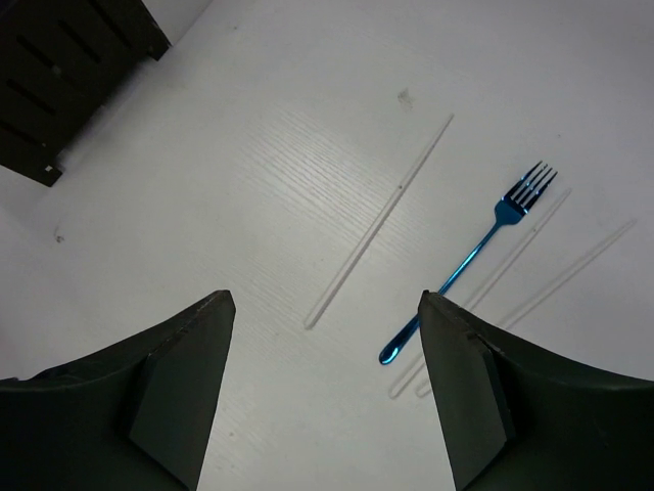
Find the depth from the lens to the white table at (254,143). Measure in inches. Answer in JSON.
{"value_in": 15.0}
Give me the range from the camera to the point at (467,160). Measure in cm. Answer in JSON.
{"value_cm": 35.7}
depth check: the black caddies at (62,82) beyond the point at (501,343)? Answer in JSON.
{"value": true}
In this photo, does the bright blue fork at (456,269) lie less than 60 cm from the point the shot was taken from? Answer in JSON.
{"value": true}
